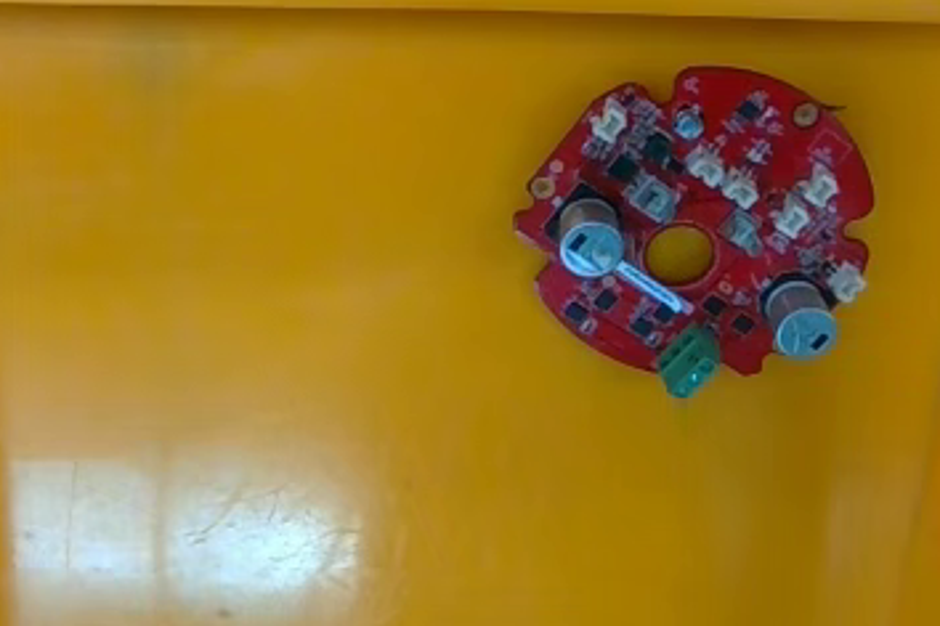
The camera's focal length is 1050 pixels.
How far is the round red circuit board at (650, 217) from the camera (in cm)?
27.8
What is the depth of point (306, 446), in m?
0.301
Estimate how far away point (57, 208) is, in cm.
27.1
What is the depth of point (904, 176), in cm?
29.0
